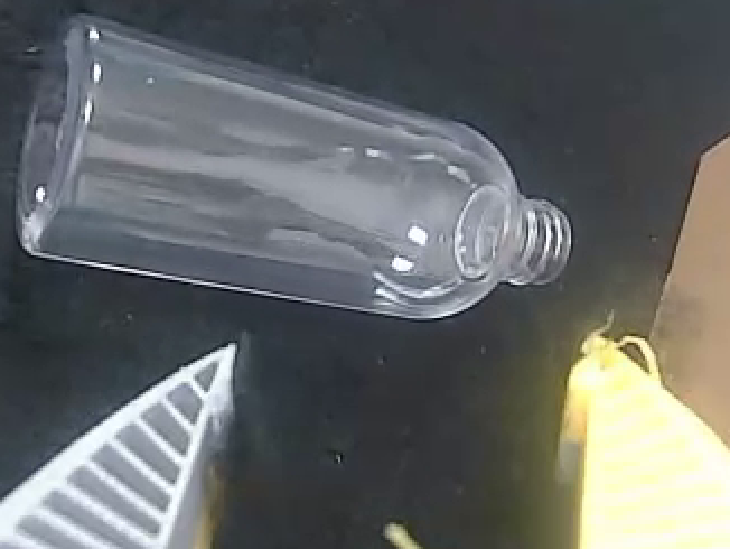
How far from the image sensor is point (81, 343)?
0.185 meters

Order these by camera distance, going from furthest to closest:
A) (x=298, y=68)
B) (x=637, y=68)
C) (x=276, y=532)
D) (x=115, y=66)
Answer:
(x=637, y=68) > (x=298, y=68) > (x=276, y=532) > (x=115, y=66)

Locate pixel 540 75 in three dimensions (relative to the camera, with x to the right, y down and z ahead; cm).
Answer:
(4.9, -5.5, 28.1)

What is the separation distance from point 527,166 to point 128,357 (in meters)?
0.121

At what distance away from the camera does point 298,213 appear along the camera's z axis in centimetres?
18.6

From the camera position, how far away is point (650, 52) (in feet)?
1.023

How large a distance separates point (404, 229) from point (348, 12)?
79 millimetres

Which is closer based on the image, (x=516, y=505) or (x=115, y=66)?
(x=115, y=66)

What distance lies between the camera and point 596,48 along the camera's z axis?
0.299 m

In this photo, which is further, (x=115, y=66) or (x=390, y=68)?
(x=390, y=68)

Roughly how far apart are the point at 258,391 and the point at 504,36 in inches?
5.24

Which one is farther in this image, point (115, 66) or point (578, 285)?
point (578, 285)

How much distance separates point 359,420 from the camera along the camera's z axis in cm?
20.9

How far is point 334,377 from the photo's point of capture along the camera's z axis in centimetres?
21.0

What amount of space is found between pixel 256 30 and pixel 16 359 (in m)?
0.098

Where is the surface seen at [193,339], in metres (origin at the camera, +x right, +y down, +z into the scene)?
(-0.033, 0.013, 0.197)

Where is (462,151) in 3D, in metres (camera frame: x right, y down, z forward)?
(0.020, -0.025, 0.208)

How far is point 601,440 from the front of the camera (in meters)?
0.120

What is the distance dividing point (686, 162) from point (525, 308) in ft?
0.290

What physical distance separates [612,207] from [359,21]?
85mm

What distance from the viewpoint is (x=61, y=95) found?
163mm

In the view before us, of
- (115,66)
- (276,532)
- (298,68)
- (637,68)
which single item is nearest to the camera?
(115,66)

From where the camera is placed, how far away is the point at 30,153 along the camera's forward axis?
0.181 m
